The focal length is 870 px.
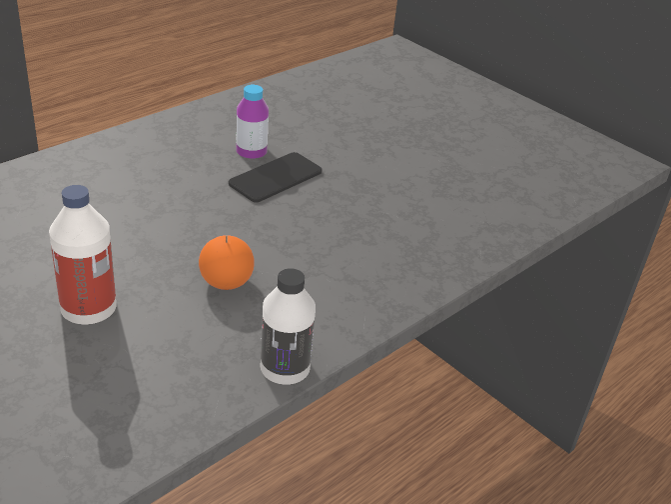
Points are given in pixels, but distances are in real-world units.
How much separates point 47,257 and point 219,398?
0.35 m

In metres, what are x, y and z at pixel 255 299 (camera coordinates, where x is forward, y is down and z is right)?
(1.134, 0.062, -0.105)

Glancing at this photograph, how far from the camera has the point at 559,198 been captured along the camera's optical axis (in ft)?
4.56

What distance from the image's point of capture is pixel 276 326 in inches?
38.04

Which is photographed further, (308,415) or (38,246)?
(308,415)

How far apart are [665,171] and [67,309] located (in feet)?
3.32

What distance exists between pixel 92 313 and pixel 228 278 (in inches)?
6.82

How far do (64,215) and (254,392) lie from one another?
30.0 centimetres

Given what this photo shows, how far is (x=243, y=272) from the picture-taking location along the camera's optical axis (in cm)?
111.3

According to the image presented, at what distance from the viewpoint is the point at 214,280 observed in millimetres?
1111

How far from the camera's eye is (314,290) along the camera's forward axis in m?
1.16

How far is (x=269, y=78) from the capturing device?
1642 millimetres

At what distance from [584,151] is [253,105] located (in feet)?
1.93

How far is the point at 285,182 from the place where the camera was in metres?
1.35

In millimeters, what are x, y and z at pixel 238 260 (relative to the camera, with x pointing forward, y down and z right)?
(1106, 11, -125)

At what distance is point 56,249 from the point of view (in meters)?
1.01

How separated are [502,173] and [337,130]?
0.959 ft

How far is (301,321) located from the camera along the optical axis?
3.159ft

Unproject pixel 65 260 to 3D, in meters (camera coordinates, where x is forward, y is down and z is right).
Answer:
(1.010, 0.010, -0.317)
